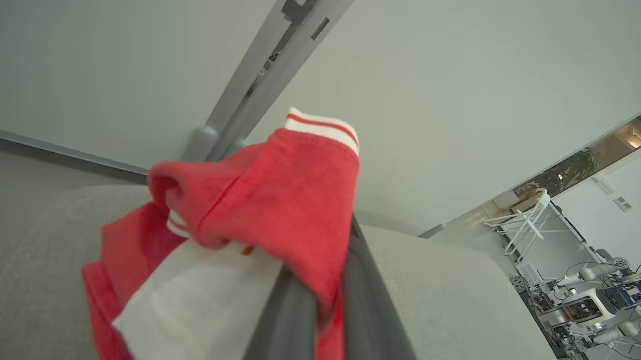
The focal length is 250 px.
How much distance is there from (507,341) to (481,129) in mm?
481

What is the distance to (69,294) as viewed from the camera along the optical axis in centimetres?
13.3

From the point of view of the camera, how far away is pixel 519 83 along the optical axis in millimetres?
531

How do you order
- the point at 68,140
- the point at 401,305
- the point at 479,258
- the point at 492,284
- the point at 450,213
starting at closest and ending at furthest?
the point at 401,305, the point at 68,140, the point at 492,284, the point at 479,258, the point at 450,213

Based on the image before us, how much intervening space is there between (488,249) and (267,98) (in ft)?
9.623

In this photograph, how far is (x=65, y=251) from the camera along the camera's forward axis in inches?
5.84

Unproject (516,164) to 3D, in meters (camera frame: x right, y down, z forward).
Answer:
(0.665, -0.049, 0.814)

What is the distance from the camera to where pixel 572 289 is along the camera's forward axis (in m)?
1.571

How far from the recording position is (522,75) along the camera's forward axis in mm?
518

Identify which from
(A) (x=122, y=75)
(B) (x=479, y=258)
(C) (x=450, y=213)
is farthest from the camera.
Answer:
(C) (x=450, y=213)

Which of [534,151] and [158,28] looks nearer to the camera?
[158,28]

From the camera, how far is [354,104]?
1.605ft

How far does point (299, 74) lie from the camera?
417mm

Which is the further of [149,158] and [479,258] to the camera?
[479,258]

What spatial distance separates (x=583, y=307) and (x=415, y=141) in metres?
1.989

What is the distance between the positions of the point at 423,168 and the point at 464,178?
204 mm

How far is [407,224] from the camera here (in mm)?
1002

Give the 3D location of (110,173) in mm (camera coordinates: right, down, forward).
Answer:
(-441, -12, 501)

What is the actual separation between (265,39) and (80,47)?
249 mm

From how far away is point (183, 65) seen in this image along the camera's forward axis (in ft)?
1.188

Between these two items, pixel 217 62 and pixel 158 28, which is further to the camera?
pixel 217 62

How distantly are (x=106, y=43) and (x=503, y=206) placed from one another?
4358mm

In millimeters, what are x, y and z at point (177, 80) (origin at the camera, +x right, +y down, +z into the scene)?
(-222, -155, 376)
